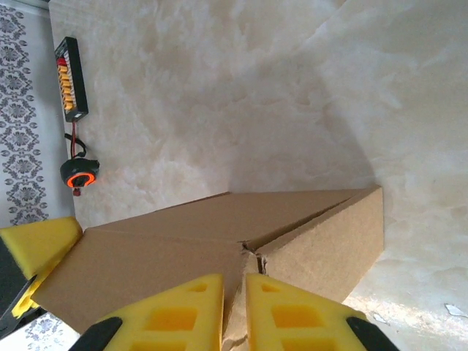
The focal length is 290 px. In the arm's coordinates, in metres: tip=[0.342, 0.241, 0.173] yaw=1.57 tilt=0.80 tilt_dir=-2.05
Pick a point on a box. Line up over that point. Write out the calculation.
Box: pixel (314, 240)
Going straight down, the gripper lands at: (290, 257)
Offset right in the image: about 0.001 m
Offset up in the image: about 0.003 m
Image right, in the arm's axes = (cos(yaw), sin(yaw)) = (cos(1.57), sin(1.57)) = (0.001, 1.000)
Image up, in the arm's axes = (-sin(yaw), cos(yaw)) = (-1.000, 0.001)
Move = offset right * image right + offset up * image up = 0.001 * (0.001, 1.000) + 0.003 * (-1.000, 0.001) = (-0.003, 0.001) m
Goal = tip + move = (0.342, 0.241) + (-0.003, 0.001) = (0.339, 0.242) m
Distance to move = sqrt((-0.003)^2 + 0.001^2) = 0.003 m
Already lined up (within 0.02 m)? 0.003 < 0.02, so yes
